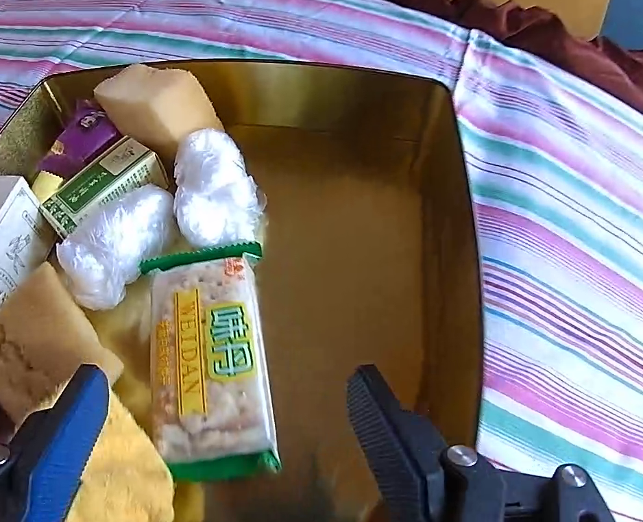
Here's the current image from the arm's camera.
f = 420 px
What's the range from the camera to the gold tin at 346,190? Approximately 24.5 centimeters
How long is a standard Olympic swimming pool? A standard Olympic swimming pool is 50 metres long.
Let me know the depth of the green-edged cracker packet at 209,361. Approximately 16.6 centimeters
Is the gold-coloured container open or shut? Open, with no lid on
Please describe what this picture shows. A two-fingered gripper is over a gold-coloured container on a striped cloth, with a snack packet, small boxes, crumpled clear plastic and tan blocks gathered on its left side.
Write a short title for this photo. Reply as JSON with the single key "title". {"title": "Gripper Over a Gold Tin of Small Items"}
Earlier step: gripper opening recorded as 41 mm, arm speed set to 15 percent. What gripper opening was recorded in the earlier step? The recorded gripper opening was 41 mm.
